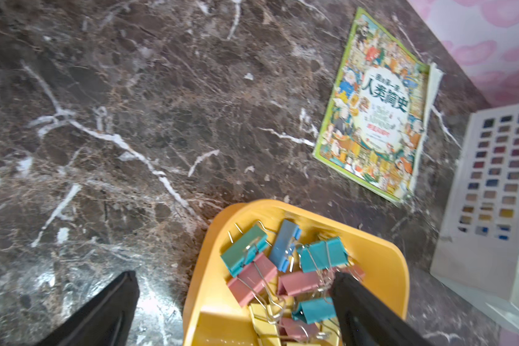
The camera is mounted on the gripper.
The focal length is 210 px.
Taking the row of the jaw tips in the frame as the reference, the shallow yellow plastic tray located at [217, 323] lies below it.
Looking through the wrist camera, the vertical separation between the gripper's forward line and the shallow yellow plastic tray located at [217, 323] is 146 millimetres down.
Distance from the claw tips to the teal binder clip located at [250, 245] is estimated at 126 millimetres.
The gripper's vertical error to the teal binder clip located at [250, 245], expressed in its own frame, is 79 millimetres down.
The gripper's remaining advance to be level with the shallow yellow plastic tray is 60 millimetres.
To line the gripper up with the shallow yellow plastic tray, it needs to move 17 millimetres left.
